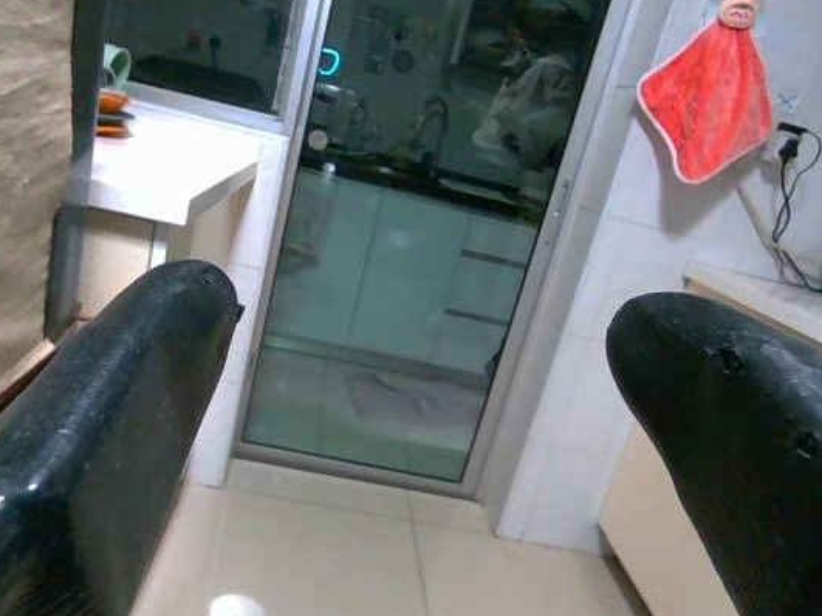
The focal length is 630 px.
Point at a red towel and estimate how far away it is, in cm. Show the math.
Position in the image: (714, 99)
Endpoints: (683, 49), (768, 133)
Size in the image = √((768 − 683)² + (133 − 49)²) = 120 px
True size ≈ 21.5 cm
Depth = focal length × true size / size in the image = 630 × 21.5 / 120 = 112.9 cm
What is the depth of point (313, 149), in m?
1.307
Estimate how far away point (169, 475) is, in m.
0.080
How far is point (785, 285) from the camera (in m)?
1.201
